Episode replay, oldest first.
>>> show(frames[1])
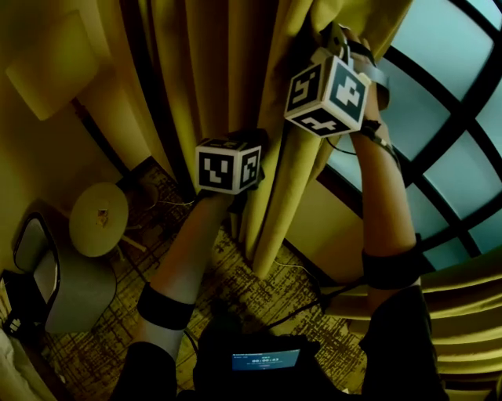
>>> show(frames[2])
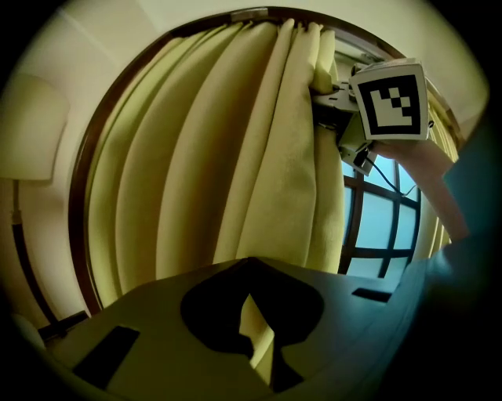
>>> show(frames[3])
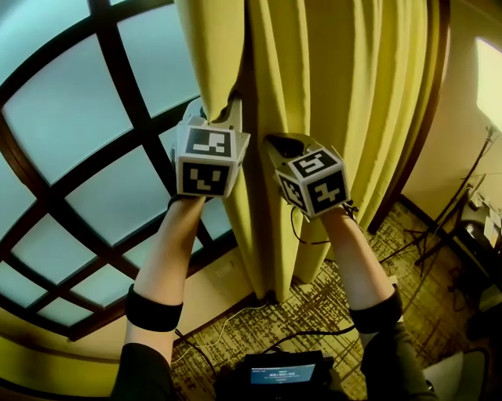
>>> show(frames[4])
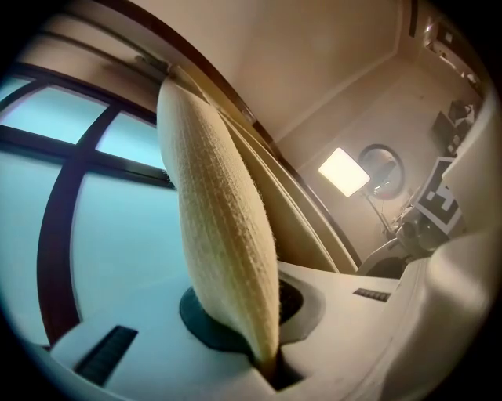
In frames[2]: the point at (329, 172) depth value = 13.1 centimeters.
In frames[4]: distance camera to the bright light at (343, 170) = 87.5 centimeters.
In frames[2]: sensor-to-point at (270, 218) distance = 11.3 centimeters.
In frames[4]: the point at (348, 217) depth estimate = 122.9 centimeters.
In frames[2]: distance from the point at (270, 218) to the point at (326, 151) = 11.5 centimeters.
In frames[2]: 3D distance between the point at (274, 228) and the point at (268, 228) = 0.7 centimeters.
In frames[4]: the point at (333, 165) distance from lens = 92.2 centimeters.
